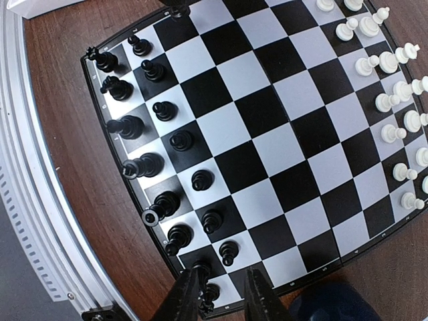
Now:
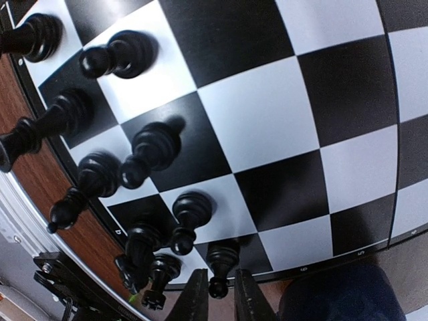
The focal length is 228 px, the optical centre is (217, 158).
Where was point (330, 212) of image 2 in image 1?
[297, 244]
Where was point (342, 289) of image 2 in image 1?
[321, 296]
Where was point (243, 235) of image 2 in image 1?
[254, 263]
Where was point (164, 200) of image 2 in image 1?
[214, 247]
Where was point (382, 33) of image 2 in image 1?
[304, 159]
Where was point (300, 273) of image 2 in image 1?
[291, 287]
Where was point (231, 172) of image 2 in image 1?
[246, 229]
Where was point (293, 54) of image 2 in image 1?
[267, 177]
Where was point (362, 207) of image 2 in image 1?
[314, 240]
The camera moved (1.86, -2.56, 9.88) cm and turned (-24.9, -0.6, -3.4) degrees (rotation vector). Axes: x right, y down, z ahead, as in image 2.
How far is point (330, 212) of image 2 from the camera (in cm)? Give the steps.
In image 1: (297, 244)
Lens distortion: too large to triangulate
Depth by eye ≈ 8.3 cm
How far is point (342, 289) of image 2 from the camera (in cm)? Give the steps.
In image 1: (321, 296)
Lens distortion: too large to triangulate
Depth by eye ≈ 10.1 cm
